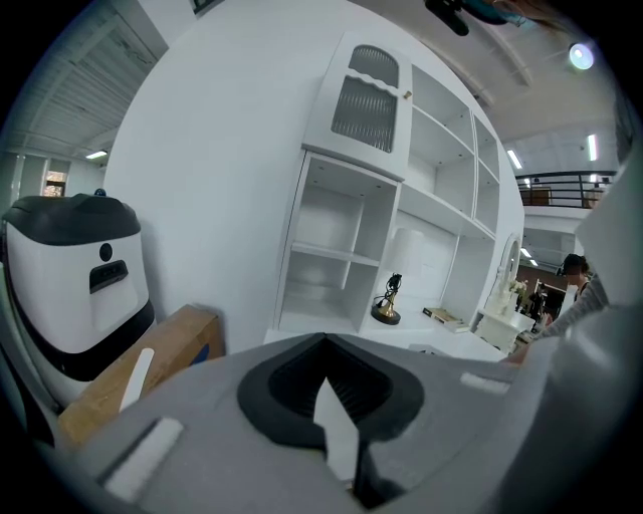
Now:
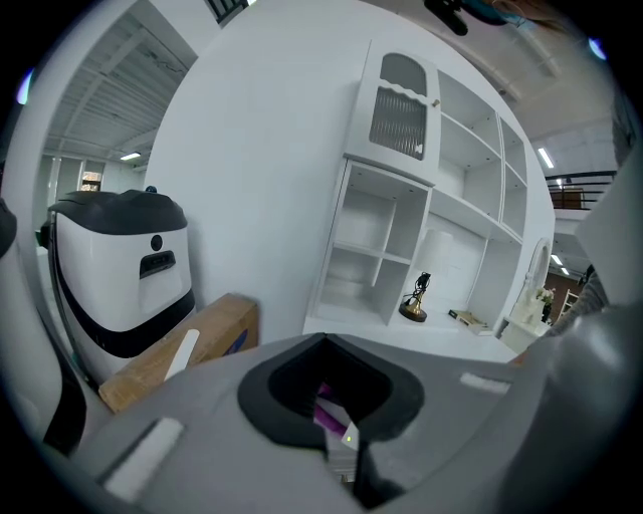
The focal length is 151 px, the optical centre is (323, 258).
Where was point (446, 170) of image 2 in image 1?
[416, 166]
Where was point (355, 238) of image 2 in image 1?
[320, 239]
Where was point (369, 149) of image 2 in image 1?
[331, 139]
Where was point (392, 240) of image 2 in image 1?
[360, 241]
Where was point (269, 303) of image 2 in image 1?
[232, 314]
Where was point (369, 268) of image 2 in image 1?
[336, 271]
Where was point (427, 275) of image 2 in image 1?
[398, 276]
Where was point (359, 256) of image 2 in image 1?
[324, 259]
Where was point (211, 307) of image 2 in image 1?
[169, 321]
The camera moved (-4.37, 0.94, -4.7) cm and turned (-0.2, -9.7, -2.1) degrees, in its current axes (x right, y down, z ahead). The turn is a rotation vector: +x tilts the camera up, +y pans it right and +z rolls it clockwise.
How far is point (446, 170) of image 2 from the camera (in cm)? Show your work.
Same point in image 1: (416, 166)
Lens distortion: too large to triangulate
Estimated depth ≈ 58.8 cm
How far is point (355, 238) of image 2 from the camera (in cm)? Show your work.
Same point in image 1: (320, 239)
Lens distortion: small
With the camera's turn undone = (320, 239) rotated by (0.2, 9.7, 2.1) degrees = (346, 239)
Shift in x = 346 − 355 = -9 px, too small to triangulate
Estimated depth ≈ 66.5 cm
